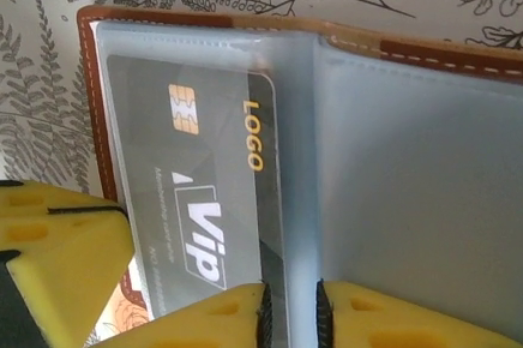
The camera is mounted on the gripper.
Quick one: lateral offset from the jaws to the sleeved grey VIP credit card @ (203,185)?
(1) 2.1 cm to the left
(2) 2.1 cm to the right
(1) 2.1 cm to the left

Would the sleeved grey VIP credit card @ (203,185) remain out ahead of the end effector after it moves 1 cm forward?
(1) No
(2) Yes
(2) Yes

Determine the vertical component, in the gripper camera image, of the sleeved grey VIP credit card @ (203,185)'s offset from the gripper's pointing line. Report lengths in centimeters.
1.2 cm up.

